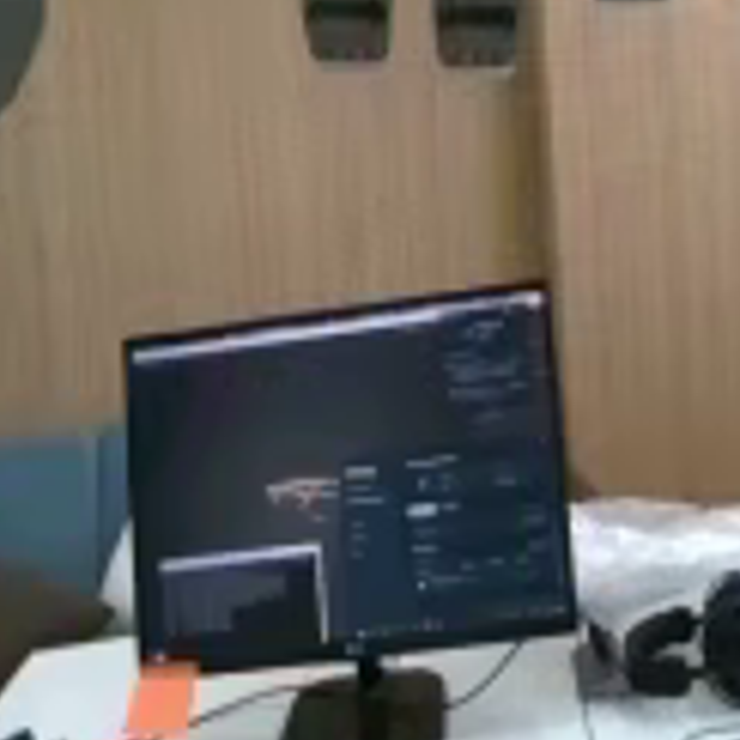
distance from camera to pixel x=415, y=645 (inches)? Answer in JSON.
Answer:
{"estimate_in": 40.4}
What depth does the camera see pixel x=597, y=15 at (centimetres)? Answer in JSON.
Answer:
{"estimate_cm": 254.2}
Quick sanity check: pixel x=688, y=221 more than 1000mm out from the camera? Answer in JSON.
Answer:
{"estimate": true}
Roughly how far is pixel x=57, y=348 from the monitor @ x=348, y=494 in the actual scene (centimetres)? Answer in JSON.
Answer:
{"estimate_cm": 197.5}
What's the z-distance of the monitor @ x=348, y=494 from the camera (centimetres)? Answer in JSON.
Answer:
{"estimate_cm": 103.8}
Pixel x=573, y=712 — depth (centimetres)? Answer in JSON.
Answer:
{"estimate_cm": 102.0}
